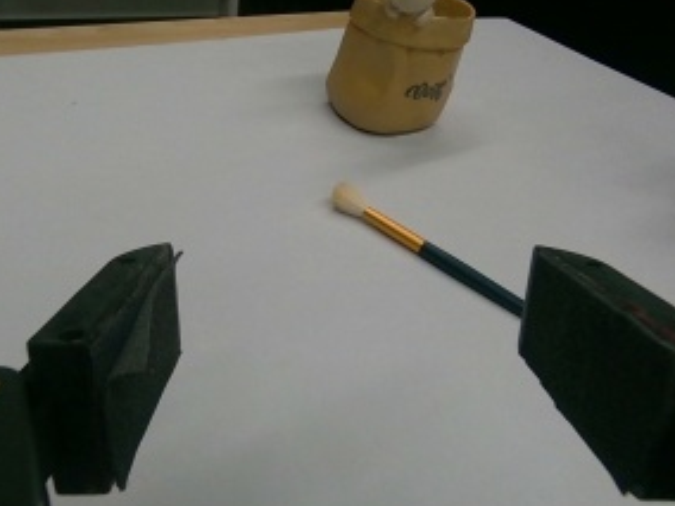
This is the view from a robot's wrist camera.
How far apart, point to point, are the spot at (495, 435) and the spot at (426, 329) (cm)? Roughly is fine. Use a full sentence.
The distance separating the spot at (495, 435) and the spot at (426, 329) is roughly 5 centimeters.
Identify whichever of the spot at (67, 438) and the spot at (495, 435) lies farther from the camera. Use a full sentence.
Looking at the spot at (67, 438) and the spot at (495, 435), the one further back is the spot at (495, 435).
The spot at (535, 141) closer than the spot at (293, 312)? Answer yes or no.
no
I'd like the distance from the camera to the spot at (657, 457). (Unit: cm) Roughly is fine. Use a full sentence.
From the lens, the spot at (657, 457) is about 7 centimeters away.
